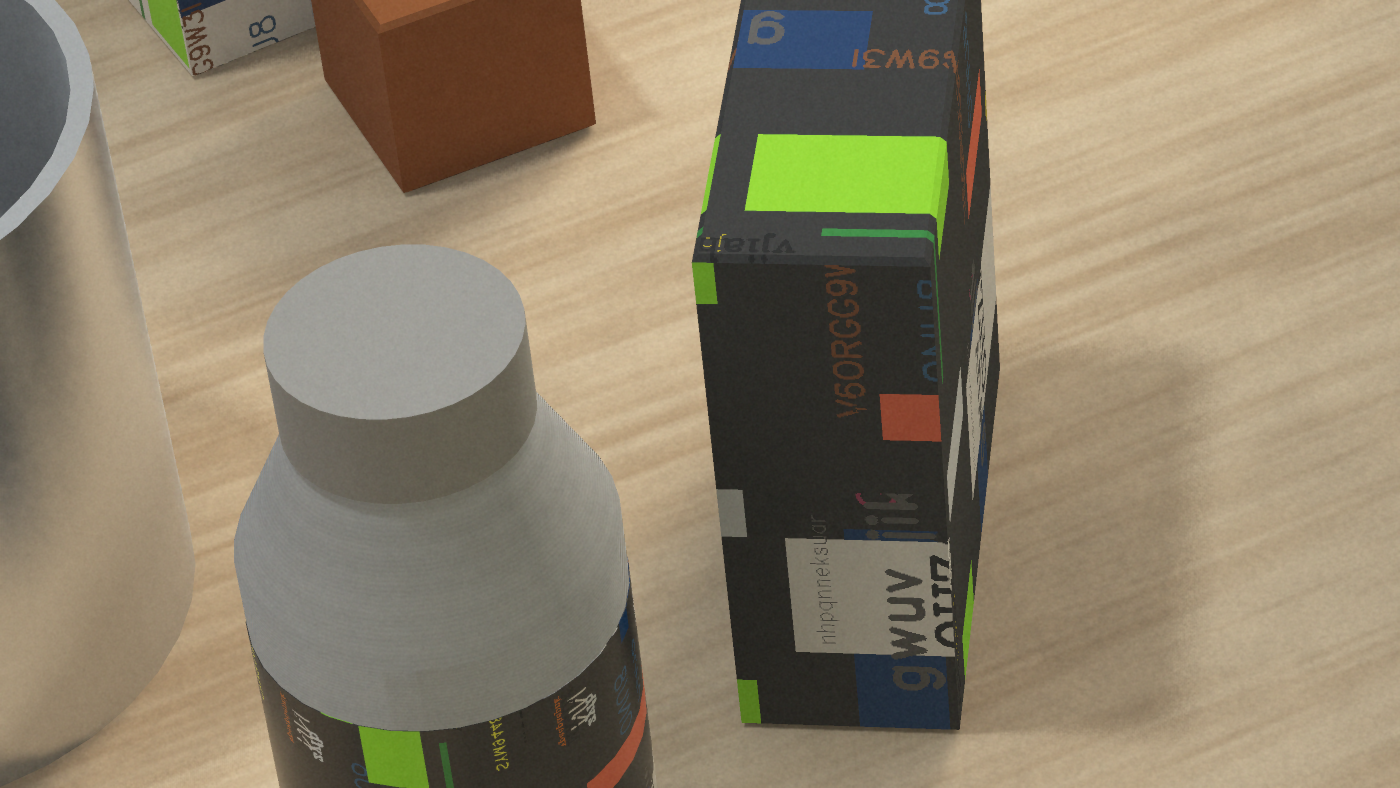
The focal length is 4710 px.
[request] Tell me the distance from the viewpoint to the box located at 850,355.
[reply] 57.9cm
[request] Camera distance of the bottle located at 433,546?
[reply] 53.5cm
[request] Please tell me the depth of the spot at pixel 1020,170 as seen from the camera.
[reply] 70.8cm
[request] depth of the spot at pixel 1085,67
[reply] 72.5cm
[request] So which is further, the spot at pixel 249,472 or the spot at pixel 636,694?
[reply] the spot at pixel 249,472
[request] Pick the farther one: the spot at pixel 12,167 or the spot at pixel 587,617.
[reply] the spot at pixel 12,167
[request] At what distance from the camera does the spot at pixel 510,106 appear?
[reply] 71.3cm
